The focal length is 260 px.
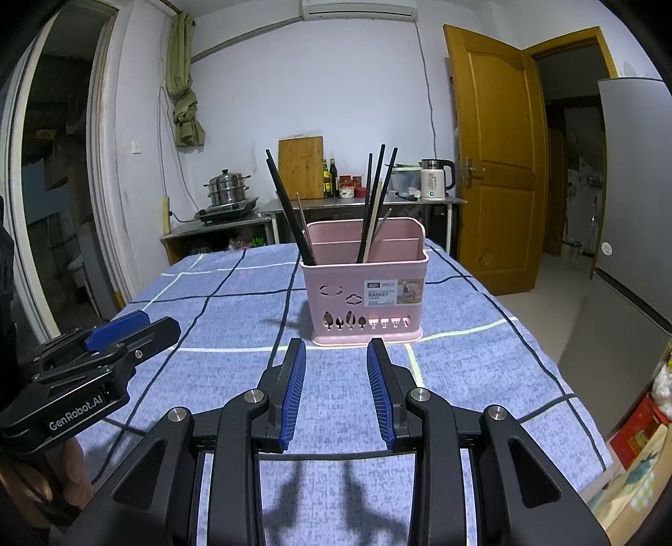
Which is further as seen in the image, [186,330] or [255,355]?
[186,330]

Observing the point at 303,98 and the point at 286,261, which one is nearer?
the point at 286,261

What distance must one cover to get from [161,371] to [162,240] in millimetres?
1367

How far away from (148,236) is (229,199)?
1.770ft

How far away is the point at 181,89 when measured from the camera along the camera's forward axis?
3.777 ft

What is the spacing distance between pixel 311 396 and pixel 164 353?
0.242 m

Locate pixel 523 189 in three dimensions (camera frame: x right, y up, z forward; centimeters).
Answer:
(130.1, 64.4, 134.0)

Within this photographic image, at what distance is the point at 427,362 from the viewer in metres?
0.273

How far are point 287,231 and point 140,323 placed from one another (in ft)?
5.010

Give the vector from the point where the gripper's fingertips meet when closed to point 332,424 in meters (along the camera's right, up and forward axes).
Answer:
(-0.003, -0.093, 0.084)

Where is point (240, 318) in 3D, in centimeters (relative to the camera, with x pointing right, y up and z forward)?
(-14.9, -5.8, 39.5)

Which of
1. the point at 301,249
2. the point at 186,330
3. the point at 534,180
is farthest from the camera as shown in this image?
the point at 534,180

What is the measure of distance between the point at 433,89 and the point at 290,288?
1849mm

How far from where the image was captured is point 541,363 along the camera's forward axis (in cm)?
22.9

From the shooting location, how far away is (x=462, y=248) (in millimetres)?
1506

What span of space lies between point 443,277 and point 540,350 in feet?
0.794

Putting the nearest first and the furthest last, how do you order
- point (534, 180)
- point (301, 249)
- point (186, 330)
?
1. point (301, 249)
2. point (186, 330)
3. point (534, 180)

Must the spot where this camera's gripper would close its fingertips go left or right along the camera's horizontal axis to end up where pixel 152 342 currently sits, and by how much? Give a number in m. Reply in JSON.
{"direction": "left", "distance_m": 0.105}

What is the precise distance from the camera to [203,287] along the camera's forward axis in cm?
51.5

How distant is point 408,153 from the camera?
1.589m

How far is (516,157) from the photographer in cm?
124.7

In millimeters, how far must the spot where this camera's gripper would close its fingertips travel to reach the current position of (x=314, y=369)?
166

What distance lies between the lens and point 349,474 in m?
0.164

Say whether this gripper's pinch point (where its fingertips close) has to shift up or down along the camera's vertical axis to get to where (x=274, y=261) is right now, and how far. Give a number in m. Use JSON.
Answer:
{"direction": "up", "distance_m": 0.091}

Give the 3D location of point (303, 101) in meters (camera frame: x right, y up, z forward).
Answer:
(-0.209, 1.243, 1.443)

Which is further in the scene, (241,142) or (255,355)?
(241,142)

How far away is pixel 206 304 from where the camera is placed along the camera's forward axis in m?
0.443
